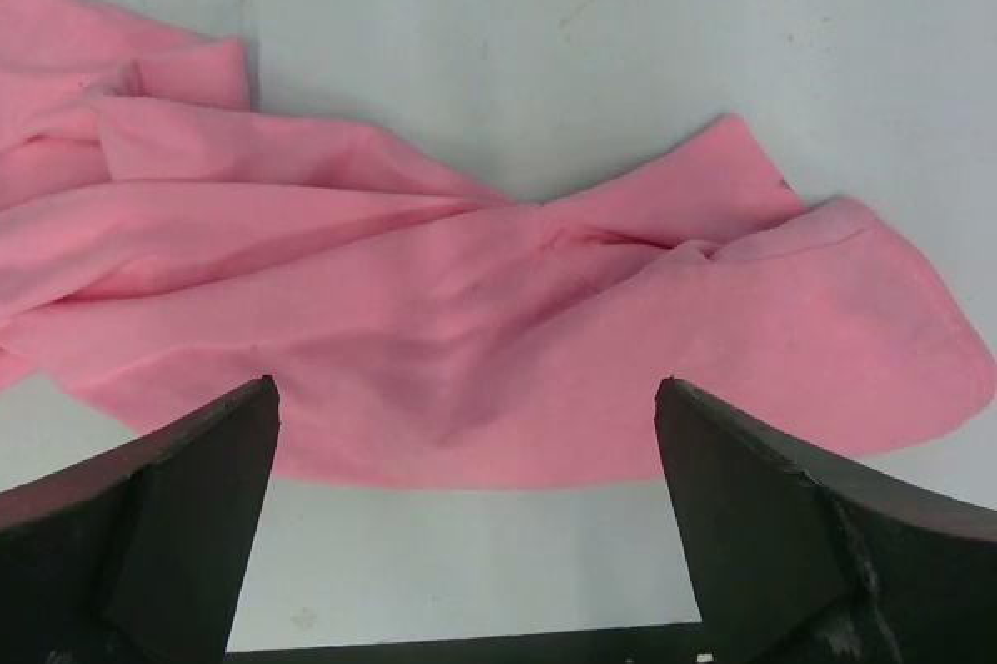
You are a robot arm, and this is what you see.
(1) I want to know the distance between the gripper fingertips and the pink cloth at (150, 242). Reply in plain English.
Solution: The fingertips are 7.8 inches from the pink cloth.
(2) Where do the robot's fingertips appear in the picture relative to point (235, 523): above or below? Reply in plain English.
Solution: In the picture, the robot's fingertips are above point (235, 523).
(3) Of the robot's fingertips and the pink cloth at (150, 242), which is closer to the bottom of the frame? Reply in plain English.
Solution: The robot's fingertips are nearer the bottom of the frame than the pink cloth at (150, 242).
